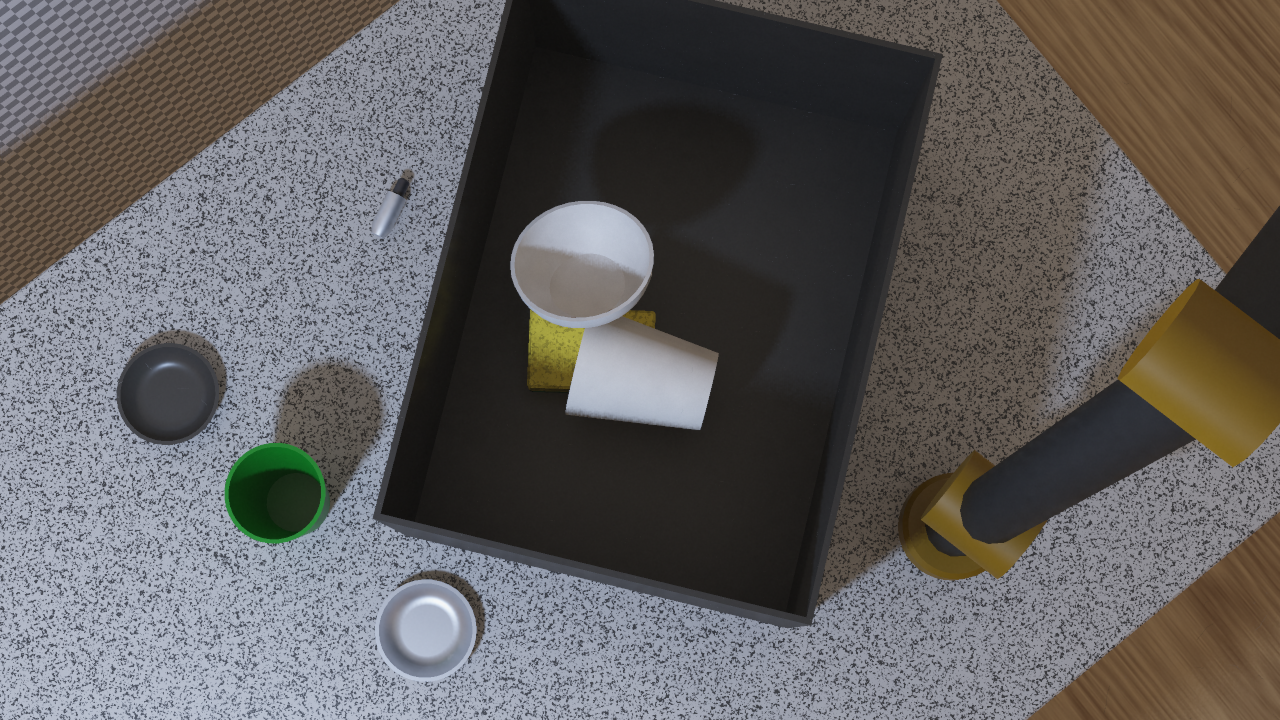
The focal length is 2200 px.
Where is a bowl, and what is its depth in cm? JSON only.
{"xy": [167, 394], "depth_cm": 169.1}
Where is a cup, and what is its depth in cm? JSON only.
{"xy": [276, 493], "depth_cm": 168.2}
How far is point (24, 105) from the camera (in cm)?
202.1
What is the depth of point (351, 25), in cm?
245.7
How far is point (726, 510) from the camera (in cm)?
168.3
